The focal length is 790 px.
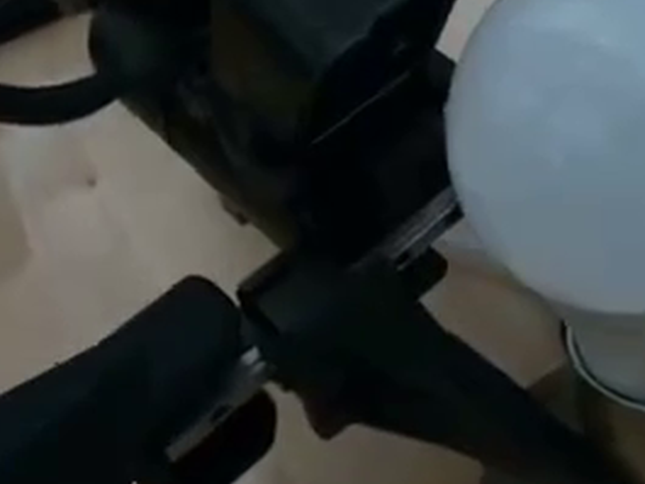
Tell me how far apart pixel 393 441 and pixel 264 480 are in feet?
0.141

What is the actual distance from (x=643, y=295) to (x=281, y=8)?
0.085 m

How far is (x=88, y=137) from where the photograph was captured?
0.450 m

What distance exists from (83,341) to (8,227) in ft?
0.359

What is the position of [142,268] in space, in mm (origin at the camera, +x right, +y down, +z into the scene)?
(-78, 12, 349)

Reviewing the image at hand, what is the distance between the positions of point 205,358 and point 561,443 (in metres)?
0.079

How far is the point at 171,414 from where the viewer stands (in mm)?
174

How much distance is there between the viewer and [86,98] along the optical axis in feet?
0.770

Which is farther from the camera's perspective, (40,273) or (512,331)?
(40,273)

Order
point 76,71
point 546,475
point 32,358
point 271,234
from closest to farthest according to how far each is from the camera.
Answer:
point 546,475
point 271,234
point 32,358
point 76,71

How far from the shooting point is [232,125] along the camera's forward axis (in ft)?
0.675

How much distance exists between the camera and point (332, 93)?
163mm

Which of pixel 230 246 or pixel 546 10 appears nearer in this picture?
pixel 546 10

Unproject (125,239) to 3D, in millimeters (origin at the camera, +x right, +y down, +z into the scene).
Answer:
(-91, -1, 370)

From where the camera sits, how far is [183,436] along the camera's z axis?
17.9 centimetres

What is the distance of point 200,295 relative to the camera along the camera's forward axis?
0.600 ft

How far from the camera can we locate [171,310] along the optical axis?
0.180 m

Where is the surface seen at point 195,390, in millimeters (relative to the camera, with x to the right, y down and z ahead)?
(-28, 32, 176)

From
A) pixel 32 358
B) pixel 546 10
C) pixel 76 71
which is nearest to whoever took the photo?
pixel 546 10

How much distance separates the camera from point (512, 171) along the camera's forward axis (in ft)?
0.369

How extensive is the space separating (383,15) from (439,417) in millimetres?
89

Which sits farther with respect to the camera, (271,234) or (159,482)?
(271,234)
